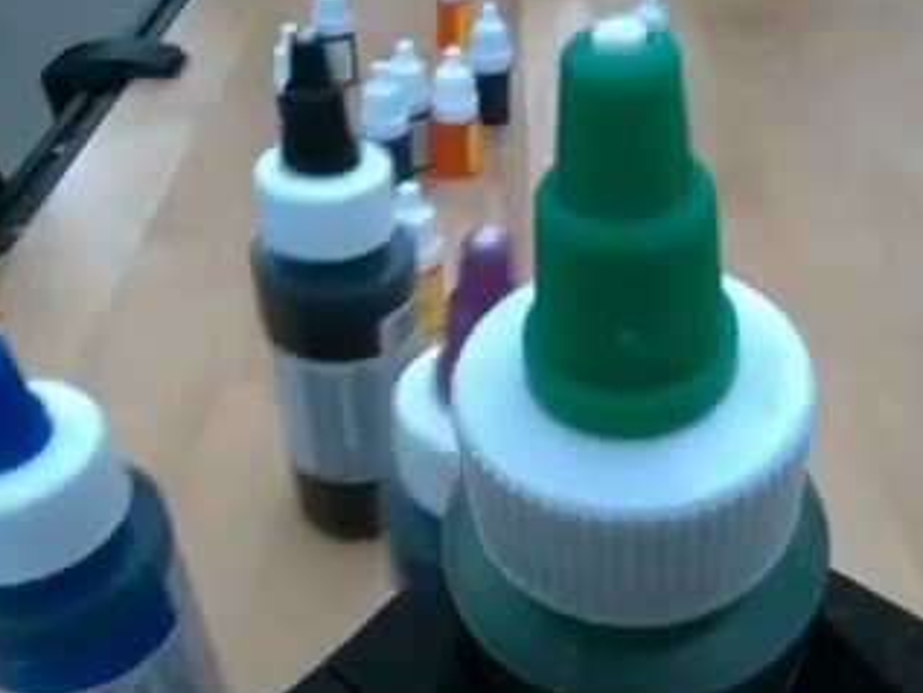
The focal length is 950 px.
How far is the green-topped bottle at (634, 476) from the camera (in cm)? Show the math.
Actual size: about 2.7 cm
Edge pixels: (461, 476), (805, 476)
Size in pixels = 805 - 461 = 344 px
Depth = focal length * actual size / size in pixels = 950 * 2.7 / 344 = 7.5 cm
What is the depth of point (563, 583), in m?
0.074
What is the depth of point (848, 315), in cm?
32.0
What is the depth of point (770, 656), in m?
0.079
